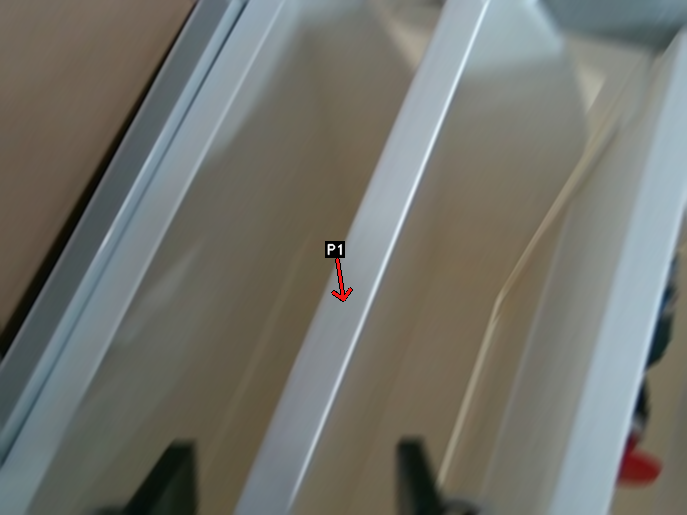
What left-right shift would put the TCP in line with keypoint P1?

That's 0.5 inches right.

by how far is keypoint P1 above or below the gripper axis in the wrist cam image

Looks like 2.1 inches up.

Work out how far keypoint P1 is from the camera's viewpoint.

The depth is 5.7 inches.

